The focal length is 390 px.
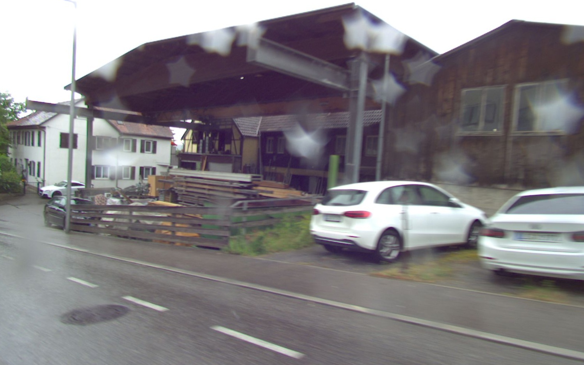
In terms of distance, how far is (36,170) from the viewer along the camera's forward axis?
32.6 meters

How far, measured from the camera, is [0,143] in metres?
36.2

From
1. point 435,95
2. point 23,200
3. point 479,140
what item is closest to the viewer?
point 479,140

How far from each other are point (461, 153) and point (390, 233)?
4661 millimetres

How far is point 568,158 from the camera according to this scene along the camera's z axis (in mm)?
9334

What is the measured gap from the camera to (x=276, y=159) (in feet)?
104

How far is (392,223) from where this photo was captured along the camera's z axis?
7.52m

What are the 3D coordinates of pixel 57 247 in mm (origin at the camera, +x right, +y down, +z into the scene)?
(-6687, 1796, 10610)

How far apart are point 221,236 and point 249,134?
24.0 metres

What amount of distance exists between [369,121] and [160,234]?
16097 millimetres

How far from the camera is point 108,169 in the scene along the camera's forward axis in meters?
35.1

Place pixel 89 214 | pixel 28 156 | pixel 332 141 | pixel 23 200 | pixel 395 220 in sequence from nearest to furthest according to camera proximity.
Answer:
1. pixel 395 220
2. pixel 89 214
3. pixel 332 141
4. pixel 23 200
5. pixel 28 156

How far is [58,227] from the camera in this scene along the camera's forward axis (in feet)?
50.5

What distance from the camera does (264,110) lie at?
2120 centimetres

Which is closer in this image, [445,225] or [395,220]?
[395,220]

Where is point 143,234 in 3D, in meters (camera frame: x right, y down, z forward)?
(-4.25, 1.45, 10.90)

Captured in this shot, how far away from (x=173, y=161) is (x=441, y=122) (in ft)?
112

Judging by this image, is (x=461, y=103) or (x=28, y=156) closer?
(x=461, y=103)

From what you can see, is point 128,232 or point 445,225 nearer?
point 445,225

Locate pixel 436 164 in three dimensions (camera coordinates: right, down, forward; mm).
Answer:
(4129, -511, 11557)

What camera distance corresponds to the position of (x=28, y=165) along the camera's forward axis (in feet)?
113

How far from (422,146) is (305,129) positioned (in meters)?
17.1

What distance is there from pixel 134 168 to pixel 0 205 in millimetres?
11951
